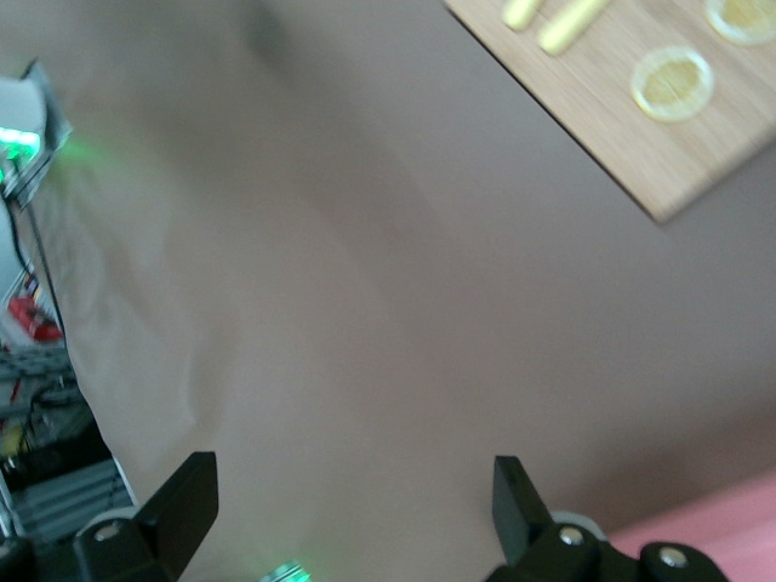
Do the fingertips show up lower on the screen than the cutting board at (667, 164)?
Yes
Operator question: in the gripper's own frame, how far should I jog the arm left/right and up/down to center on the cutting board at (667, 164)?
26.1 cm right; 14.5 cm up
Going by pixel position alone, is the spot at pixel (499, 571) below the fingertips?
Yes
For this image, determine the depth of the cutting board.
About 41.6 cm
